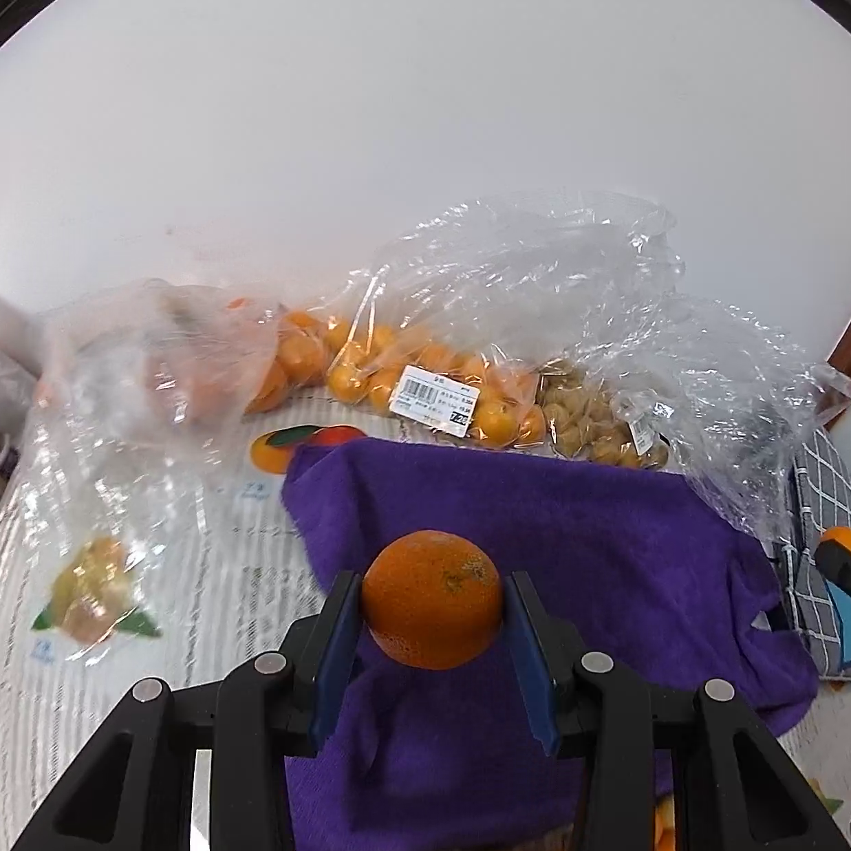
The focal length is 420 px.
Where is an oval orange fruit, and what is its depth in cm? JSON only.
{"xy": [433, 598], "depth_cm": 10.5}
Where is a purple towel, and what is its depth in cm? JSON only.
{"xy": [433, 759], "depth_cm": 16.8}
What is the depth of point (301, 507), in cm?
22.2
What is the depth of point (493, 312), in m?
0.311
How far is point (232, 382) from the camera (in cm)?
24.1
